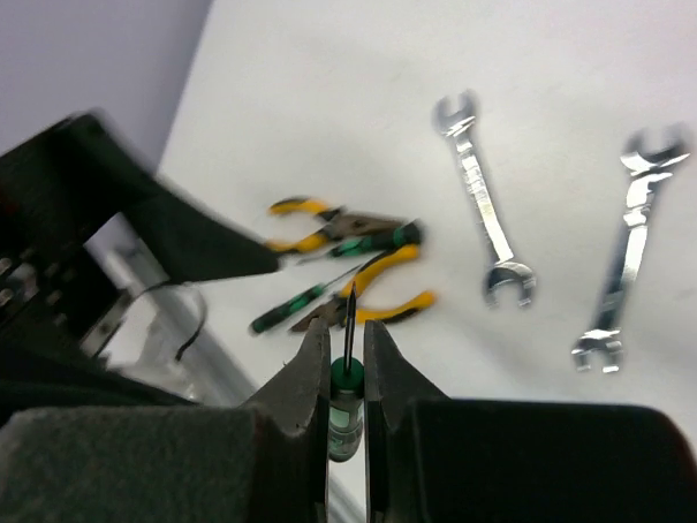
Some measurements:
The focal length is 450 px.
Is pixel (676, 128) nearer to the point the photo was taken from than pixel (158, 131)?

Yep

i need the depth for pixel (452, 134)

34.6 centimeters.

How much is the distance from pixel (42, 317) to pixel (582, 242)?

Straight line: 30.4 centimeters.

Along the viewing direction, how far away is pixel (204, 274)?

The camera is 25.5 centimeters from pixel (204, 274).

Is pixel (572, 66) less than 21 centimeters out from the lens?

Nope

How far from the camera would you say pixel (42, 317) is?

Its depth is about 21.7 centimeters.

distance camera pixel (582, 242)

28.2 centimeters, roughly.

